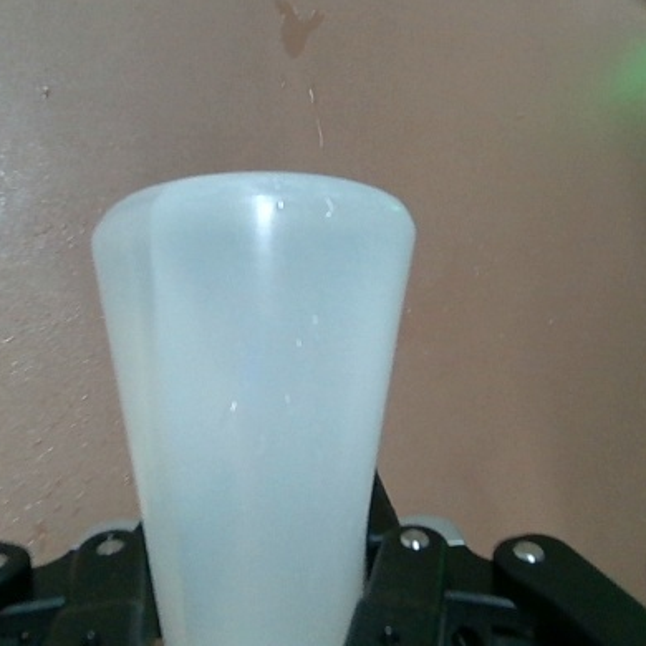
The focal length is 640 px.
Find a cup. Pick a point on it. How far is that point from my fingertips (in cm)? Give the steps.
Where the fingertips would meet: pixel (279, 484), depth: about 16.4 cm
Cup: pixel (254, 285), depth: about 10.7 cm
Ahead = object depth - fingertip depth = 10.7 - 16.4 = -5.7 cm
Right of the fingertips: about 0.0 cm
Down from the fingertips: about -5.4 cm
Total distance = sqrt(ahead^2 + right^2 + down^2) = sqrt((-5.7)^2 + 0.0^2 + (-5.4)^2) = 7.9 cm
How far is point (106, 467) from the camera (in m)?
0.302
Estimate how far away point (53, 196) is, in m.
0.322
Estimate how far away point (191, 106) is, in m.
0.361
